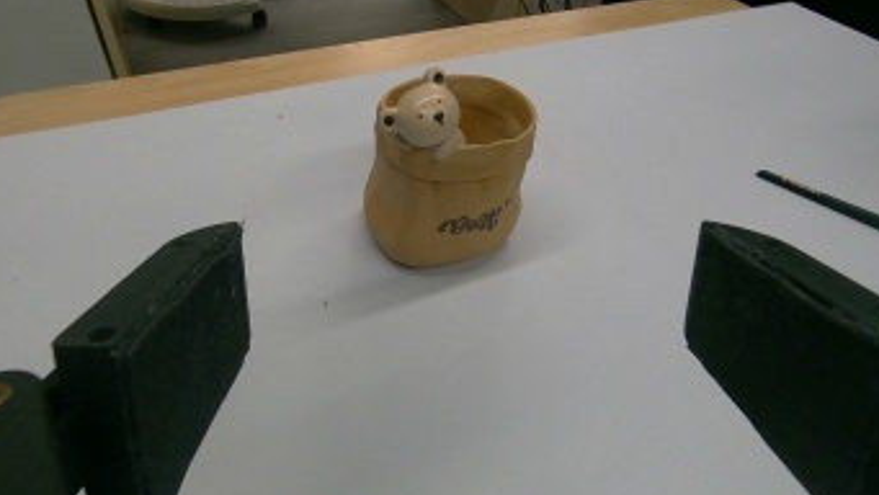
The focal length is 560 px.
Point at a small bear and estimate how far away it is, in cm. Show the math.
Position in the image: (424, 117)
Edges: (408, 91), (453, 147)
Size in the image = √((453 - 408)² + (147 - 91)²) = 72 px
Physical size ≈ 3.2 cm
Distance = focal length × physical size / size in the image = 560 × 3.2 / 72 = 24.9 cm
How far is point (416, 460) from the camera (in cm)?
22.3
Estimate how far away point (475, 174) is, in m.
0.26
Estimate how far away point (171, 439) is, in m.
0.07
